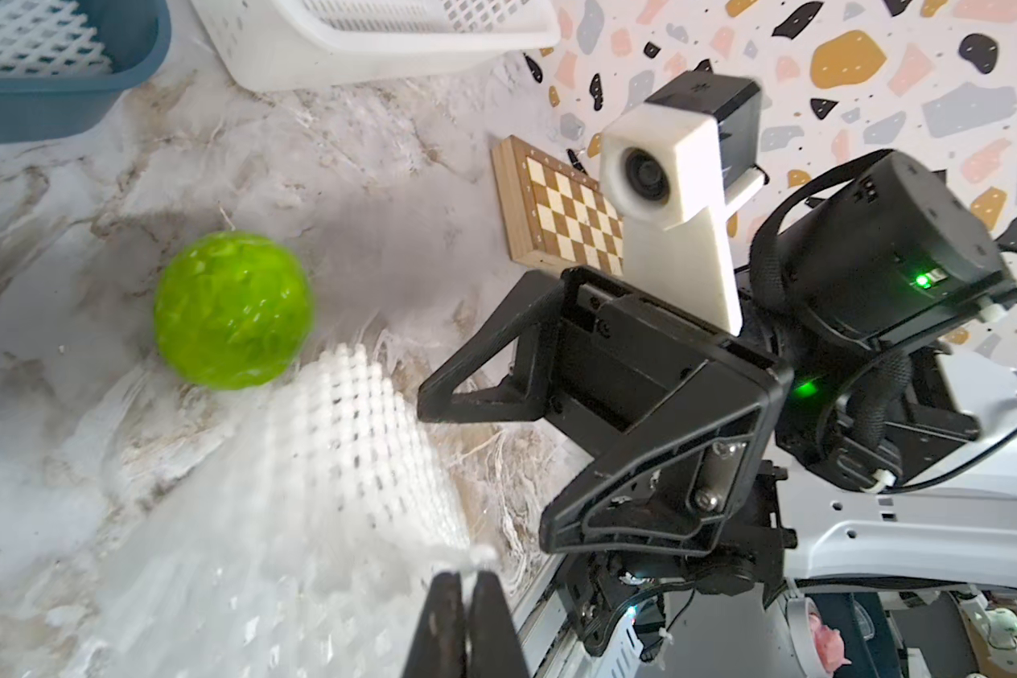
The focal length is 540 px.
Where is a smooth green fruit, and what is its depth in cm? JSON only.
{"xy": [232, 299], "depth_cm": 24.1}
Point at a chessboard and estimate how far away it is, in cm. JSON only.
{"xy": [559, 215], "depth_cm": 55.9}
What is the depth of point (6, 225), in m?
0.242
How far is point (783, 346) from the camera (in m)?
0.244
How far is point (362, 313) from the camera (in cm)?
37.2
